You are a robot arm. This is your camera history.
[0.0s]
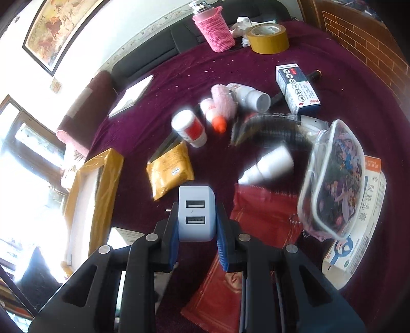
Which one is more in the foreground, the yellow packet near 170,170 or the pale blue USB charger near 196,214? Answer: the pale blue USB charger
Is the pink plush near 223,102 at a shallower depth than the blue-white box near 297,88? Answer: no
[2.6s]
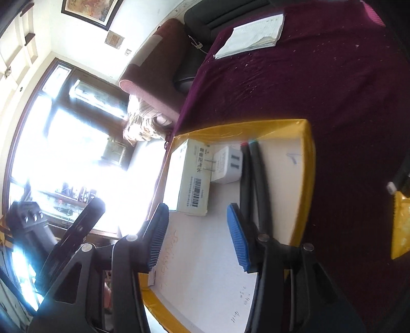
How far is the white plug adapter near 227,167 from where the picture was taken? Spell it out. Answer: nineteen centimetres
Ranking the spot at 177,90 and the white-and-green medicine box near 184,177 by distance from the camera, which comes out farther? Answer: the spot at 177,90
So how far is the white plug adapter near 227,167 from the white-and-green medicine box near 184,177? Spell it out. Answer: six centimetres
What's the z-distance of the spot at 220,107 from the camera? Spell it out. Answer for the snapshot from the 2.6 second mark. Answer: twenty-eight centimetres
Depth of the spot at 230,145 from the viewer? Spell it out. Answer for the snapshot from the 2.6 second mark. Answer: twenty-two centimetres
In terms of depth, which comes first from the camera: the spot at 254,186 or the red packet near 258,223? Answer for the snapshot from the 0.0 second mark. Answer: the red packet near 258,223
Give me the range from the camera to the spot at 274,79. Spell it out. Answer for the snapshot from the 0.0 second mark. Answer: twenty-three centimetres
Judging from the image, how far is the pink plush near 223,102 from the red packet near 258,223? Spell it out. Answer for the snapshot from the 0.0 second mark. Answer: sixteen centimetres
